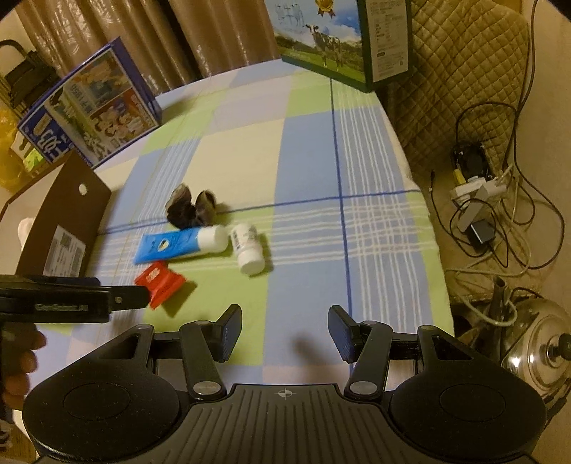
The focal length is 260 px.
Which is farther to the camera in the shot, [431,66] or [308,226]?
[431,66]

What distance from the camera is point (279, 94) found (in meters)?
0.43

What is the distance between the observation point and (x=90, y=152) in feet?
1.48

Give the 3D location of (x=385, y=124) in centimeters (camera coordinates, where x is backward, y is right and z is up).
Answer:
(-33.2, 14.3, 17.1)

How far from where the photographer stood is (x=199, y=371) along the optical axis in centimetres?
6.4

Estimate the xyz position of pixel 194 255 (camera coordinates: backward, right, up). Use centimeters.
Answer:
(-29.5, -10.3, -1.2)

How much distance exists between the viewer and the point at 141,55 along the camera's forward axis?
116.0 cm

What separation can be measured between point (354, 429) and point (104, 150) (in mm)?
640

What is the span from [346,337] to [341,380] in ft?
0.41

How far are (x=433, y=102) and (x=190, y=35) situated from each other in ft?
4.37

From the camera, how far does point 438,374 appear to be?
56 mm

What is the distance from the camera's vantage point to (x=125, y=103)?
40.8 cm

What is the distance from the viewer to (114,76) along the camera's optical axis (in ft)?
1.15

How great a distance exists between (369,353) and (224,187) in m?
0.30

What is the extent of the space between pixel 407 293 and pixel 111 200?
47.4cm

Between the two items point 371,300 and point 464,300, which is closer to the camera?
point 371,300

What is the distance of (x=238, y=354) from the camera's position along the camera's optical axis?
0.23m

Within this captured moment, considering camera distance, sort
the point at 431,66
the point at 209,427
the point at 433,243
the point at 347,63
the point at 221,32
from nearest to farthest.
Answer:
the point at 209,427 → the point at 433,243 → the point at 347,63 → the point at 431,66 → the point at 221,32

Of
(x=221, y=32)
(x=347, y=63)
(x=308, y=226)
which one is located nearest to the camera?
(x=308, y=226)

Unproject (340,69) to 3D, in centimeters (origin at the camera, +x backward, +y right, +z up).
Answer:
(-38.3, 9.8, 30.5)

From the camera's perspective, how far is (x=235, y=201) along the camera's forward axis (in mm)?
322

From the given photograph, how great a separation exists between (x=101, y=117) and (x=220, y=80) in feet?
0.96
